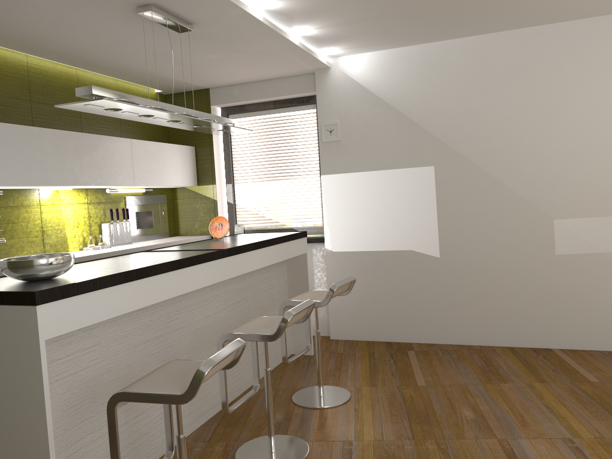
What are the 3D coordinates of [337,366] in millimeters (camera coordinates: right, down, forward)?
(265, 1153, 4475)

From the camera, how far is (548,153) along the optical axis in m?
4.49

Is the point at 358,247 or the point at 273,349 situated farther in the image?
the point at 358,247

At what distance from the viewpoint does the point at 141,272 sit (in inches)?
103

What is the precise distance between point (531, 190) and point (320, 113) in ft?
6.77

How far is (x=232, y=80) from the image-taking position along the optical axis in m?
5.42

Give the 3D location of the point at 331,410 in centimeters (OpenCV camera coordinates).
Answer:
(17, 121, 355)

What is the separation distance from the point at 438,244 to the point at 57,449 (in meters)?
3.52

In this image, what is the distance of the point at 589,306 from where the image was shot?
14.7 ft

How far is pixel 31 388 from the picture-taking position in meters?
2.08

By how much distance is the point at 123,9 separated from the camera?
3293 mm

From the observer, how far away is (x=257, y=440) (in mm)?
3152

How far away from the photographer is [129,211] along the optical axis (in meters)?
5.26

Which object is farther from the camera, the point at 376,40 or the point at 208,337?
the point at 376,40

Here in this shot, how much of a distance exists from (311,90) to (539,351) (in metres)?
3.22

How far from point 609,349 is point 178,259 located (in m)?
3.67

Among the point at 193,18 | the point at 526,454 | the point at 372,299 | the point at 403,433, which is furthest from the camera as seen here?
the point at 372,299

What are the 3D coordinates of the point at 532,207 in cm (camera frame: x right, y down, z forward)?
(195, -19, 457)

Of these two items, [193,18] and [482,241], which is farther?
[482,241]

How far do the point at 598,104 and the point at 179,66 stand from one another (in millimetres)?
3570

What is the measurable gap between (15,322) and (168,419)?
0.79m

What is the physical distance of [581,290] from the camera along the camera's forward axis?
14.7 feet

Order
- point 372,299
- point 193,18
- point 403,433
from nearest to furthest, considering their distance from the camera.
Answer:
point 403,433, point 193,18, point 372,299
